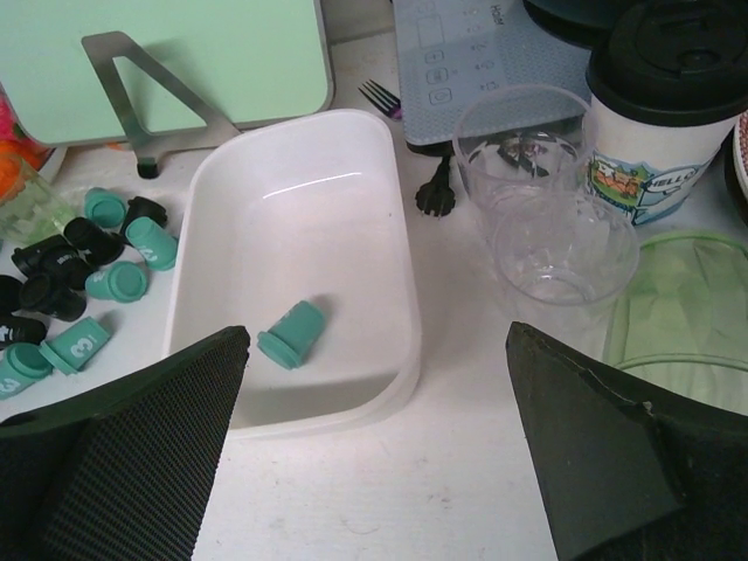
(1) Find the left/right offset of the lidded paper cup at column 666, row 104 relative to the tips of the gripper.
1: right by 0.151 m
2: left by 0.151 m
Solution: 1
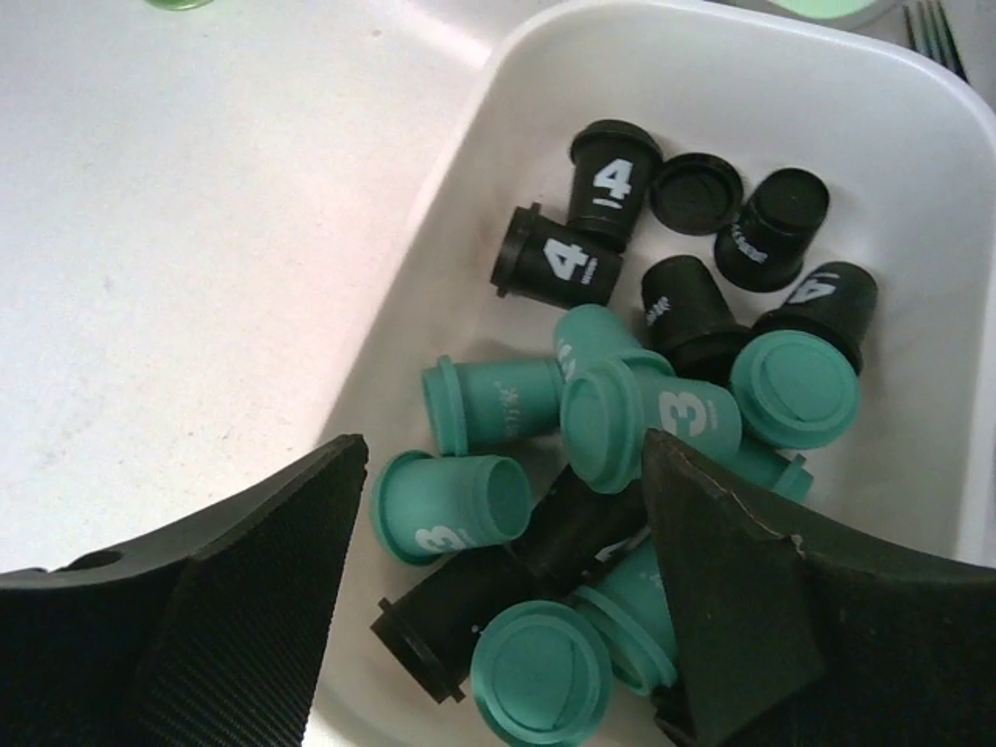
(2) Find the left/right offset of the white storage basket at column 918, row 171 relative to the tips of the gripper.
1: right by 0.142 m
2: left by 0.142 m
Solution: 1
